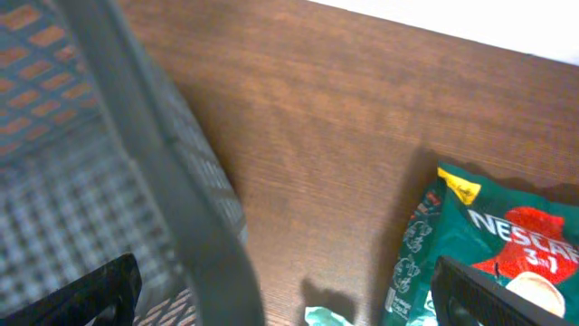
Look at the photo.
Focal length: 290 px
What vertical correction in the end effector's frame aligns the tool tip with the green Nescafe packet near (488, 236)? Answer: down by 4.5 in
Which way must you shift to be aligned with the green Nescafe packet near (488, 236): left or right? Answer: right
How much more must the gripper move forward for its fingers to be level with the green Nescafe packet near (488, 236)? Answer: 6.3 in
